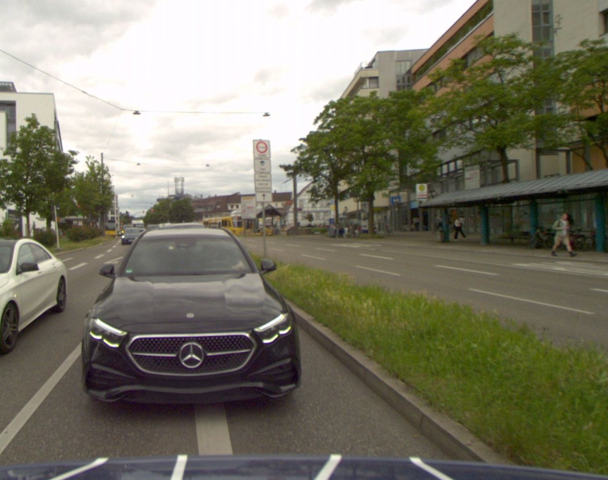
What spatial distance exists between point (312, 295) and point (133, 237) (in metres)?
31.7

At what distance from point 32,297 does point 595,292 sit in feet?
43.8

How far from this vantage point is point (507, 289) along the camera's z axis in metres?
13.5

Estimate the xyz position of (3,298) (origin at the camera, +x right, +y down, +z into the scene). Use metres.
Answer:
(-3.75, 0.74, 4.93)

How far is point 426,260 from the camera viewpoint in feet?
72.6

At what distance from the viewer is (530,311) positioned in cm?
992

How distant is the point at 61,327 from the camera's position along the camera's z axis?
6.80 metres

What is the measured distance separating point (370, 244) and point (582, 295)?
22.6m

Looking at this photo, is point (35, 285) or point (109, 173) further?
point (109, 173)

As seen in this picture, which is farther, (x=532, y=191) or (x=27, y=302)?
(x=532, y=191)

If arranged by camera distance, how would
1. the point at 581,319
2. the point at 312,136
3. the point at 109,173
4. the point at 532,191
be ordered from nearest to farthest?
1. the point at 581,319
2. the point at 532,191
3. the point at 312,136
4. the point at 109,173

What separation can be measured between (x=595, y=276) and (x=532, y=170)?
25333 mm

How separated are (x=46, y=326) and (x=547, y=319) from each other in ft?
28.4

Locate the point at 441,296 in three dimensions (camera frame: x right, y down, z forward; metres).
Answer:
(2.83, 1.26, 11.48)

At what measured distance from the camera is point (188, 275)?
5935 millimetres

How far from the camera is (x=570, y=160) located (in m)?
36.8

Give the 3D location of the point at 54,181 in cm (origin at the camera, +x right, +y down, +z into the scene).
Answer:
(-1540, -358, 2500)

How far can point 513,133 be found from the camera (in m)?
26.6

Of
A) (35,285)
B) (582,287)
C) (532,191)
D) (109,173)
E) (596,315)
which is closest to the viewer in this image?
(35,285)

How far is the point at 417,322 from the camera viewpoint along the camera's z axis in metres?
5.95

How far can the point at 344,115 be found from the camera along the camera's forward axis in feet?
144

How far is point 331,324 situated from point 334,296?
1989 millimetres

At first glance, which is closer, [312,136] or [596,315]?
[596,315]
